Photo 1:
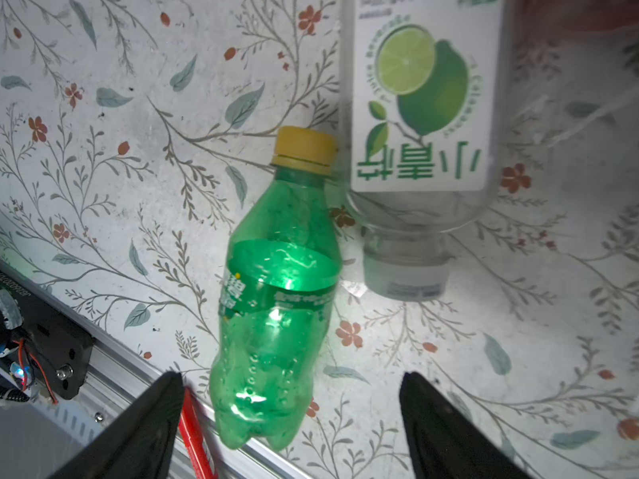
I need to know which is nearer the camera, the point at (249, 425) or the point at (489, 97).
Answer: the point at (489, 97)
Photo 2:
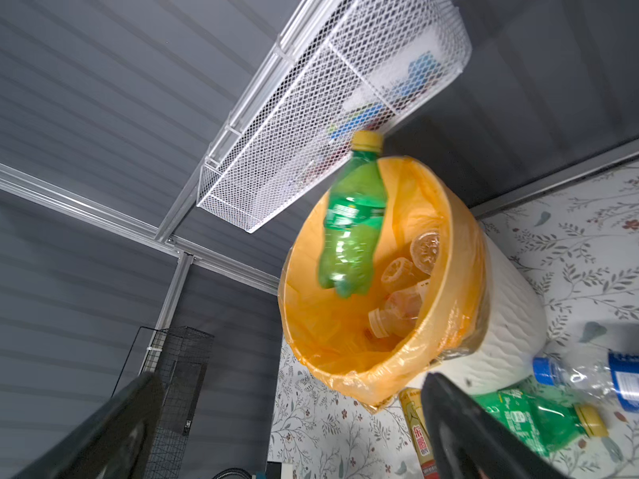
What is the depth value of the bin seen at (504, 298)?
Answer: ~31.3 centimeters
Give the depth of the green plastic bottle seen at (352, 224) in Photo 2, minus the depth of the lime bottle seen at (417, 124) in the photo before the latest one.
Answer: 22.0 centimeters
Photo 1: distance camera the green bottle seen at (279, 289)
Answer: ~11.8 centimeters
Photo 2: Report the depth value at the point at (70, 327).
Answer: ~58.4 centimeters
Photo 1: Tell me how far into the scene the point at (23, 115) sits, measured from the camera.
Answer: ~18.8 centimeters
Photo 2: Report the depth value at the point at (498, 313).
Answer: ~30.6 centimeters
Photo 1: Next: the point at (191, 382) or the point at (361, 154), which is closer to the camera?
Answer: the point at (361, 154)
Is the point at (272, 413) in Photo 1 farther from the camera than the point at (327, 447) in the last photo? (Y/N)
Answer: N
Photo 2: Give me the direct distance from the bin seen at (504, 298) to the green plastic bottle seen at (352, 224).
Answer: ~17.8 centimeters
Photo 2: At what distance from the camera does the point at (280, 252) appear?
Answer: ~84.2 centimeters
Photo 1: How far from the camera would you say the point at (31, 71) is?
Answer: ~17.9 centimeters
